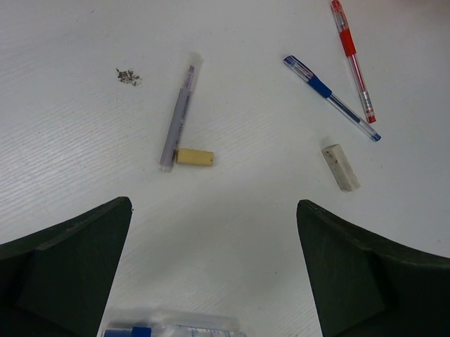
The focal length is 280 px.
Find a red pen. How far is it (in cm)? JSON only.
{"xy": [369, 109], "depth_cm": 32.2}
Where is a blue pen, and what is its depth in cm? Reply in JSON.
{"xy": [299, 68], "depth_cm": 29.9}
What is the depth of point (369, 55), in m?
0.33
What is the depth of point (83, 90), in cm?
24.5
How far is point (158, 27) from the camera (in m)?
0.27
